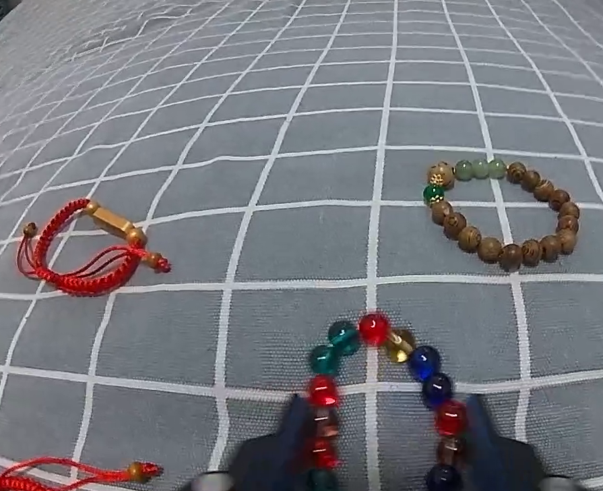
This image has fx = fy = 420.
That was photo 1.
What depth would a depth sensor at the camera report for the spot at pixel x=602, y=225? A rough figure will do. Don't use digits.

one hundred thirty-six millimetres

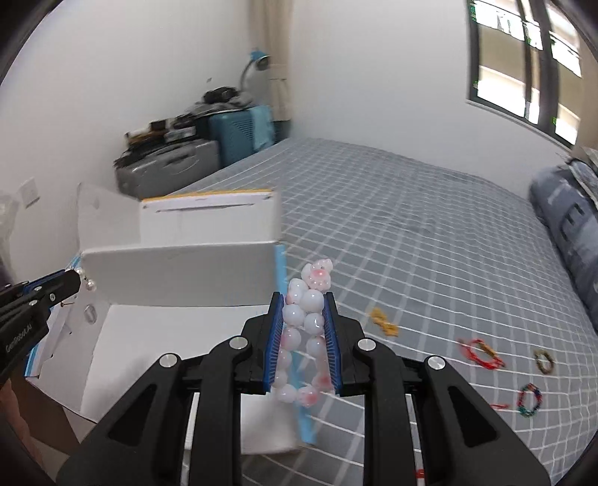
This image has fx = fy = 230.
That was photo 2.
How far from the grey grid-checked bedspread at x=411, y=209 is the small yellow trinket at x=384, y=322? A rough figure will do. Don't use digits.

four hundred ninety-one millimetres

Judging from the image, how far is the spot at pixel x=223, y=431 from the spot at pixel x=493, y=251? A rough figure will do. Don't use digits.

seven hundred seventy-five millimetres

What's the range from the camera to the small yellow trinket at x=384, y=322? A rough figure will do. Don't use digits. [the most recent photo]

three hundred thirty-three millimetres

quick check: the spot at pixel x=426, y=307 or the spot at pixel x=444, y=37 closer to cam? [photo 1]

the spot at pixel x=426, y=307

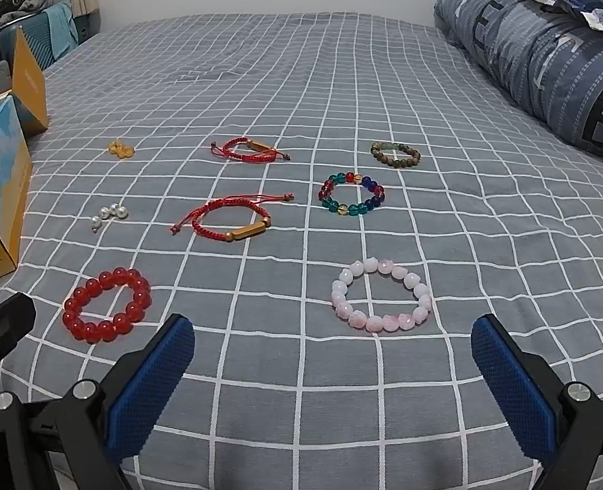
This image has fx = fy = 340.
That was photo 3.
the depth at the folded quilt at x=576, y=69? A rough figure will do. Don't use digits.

three hundred ninety-three millimetres

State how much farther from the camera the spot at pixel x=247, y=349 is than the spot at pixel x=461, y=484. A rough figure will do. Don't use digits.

sixty-nine millimetres

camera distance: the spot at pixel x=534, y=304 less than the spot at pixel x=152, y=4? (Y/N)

Y

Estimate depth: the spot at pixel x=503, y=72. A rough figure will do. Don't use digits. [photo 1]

two hundred thirty-eight millimetres

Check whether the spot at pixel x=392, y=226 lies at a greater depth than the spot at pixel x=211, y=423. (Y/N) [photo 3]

Y

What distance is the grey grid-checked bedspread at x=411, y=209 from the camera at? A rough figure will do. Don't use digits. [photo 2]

six hundred ninety-nine millimetres

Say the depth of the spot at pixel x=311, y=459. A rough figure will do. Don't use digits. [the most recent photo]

one hundred sixty-five millimetres

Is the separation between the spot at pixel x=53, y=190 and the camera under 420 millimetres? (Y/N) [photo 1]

Y

